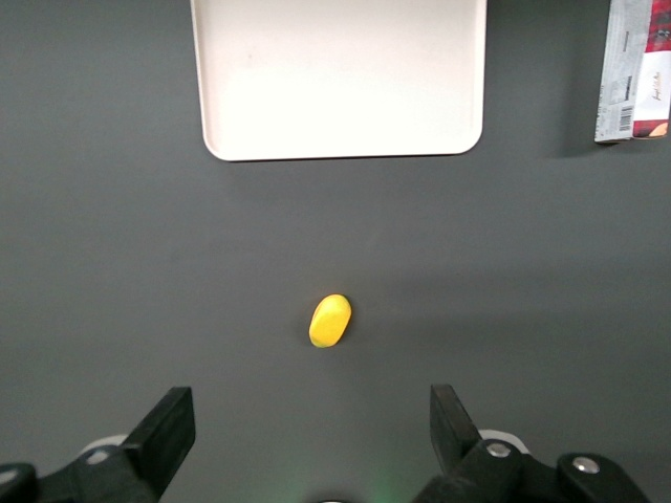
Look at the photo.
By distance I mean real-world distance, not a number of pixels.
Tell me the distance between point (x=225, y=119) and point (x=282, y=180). 115 millimeters
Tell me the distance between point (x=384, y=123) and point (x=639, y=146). 353 millimeters
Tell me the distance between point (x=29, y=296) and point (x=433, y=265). 604 millimeters
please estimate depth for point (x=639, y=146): 558 millimeters
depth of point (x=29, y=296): 605 millimeters
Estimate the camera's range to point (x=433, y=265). 600 millimeters
